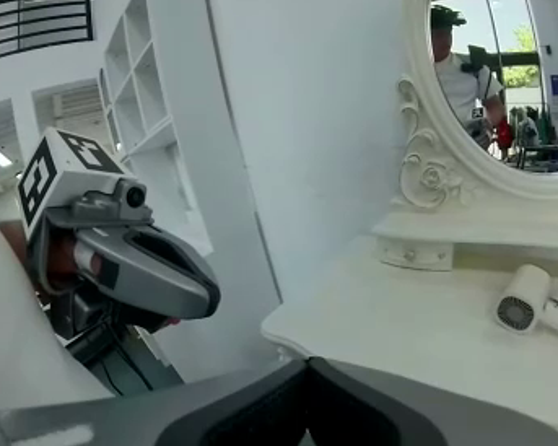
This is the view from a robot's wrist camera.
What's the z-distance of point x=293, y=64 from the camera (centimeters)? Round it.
74
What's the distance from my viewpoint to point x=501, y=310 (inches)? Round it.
11
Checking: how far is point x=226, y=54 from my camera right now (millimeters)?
916
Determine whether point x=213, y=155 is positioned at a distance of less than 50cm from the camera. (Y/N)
N
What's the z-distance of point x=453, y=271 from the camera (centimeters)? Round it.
45
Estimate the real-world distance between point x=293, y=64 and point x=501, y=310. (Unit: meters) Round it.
0.86
